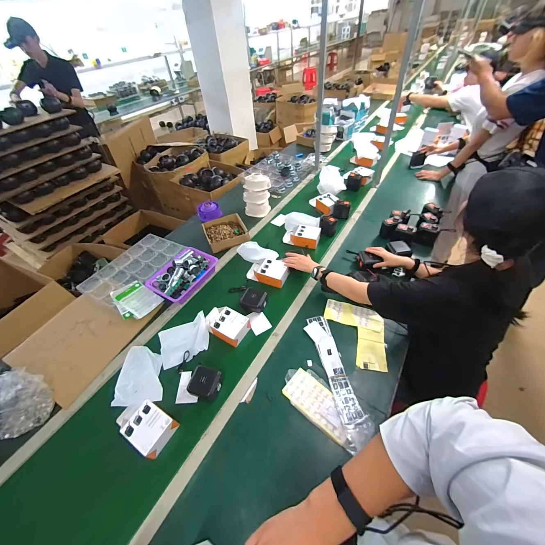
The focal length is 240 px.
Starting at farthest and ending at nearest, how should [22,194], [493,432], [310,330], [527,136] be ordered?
[22,194]
[527,136]
[310,330]
[493,432]

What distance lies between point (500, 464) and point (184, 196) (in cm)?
216.3

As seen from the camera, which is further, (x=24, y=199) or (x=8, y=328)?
(x=24, y=199)

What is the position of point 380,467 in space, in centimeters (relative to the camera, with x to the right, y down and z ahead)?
(14.8, 26.7, 33.1)

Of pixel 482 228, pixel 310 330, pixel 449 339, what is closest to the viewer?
pixel 482 228

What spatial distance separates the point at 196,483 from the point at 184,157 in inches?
98.65

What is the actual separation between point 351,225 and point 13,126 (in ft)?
8.336

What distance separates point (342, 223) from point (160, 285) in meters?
1.012

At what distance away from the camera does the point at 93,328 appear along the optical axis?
3.247ft

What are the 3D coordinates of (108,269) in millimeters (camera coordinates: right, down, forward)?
(-831, -18, 1223)

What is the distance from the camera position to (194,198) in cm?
198.6

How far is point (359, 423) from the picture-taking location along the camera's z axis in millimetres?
695

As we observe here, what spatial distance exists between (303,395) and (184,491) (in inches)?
15.56

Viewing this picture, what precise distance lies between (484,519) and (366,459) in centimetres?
16.8

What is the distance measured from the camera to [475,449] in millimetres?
248

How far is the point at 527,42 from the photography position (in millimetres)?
1094

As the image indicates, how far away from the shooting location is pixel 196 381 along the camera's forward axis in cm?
79.2

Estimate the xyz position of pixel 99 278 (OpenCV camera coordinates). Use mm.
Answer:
(-832, 27, 1164)

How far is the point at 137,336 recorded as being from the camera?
0.952 metres

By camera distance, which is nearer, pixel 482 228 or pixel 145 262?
pixel 482 228

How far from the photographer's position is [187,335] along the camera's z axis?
93.6 cm

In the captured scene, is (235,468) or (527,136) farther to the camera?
(527,136)

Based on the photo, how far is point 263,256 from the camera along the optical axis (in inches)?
45.17
